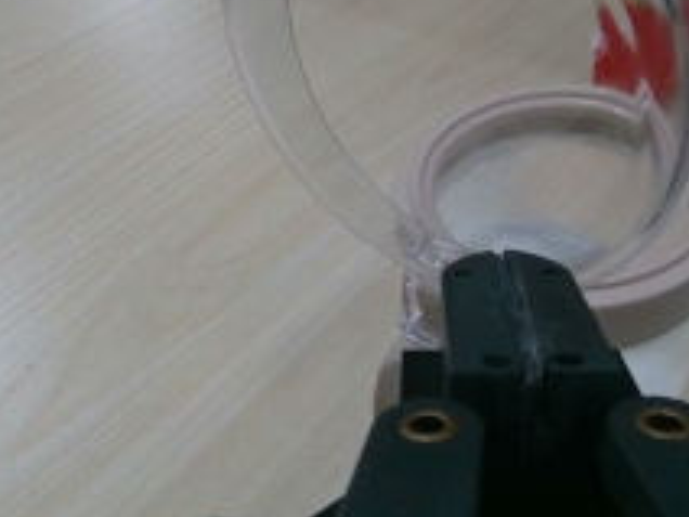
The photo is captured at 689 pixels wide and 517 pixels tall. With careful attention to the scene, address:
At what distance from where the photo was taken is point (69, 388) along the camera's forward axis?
264mm

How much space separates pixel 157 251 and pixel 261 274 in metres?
0.049

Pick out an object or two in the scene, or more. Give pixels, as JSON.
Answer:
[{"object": "clear lid", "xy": [472, 50]}]

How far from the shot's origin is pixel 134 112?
386 millimetres

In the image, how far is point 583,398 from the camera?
3.04 inches

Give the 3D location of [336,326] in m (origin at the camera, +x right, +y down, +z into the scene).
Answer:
(-0.002, 0.025, 0.263)

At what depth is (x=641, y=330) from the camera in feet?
0.461

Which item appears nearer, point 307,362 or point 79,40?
point 307,362

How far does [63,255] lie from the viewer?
315 mm

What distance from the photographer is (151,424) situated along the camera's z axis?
0.811ft

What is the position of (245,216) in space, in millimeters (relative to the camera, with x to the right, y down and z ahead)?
(-41, -18, 314)

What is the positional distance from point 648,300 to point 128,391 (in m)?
0.187

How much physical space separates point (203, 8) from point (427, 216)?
1.145ft

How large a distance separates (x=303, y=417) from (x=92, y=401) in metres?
0.076

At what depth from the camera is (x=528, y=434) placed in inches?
3.12

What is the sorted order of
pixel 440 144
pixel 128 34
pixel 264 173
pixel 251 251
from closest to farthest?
pixel 440 144
pixel 251 251
pixel 264 173
pixel 128 34

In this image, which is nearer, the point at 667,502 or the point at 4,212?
the point at 667,502

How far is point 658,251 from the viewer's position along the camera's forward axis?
14.0 cm
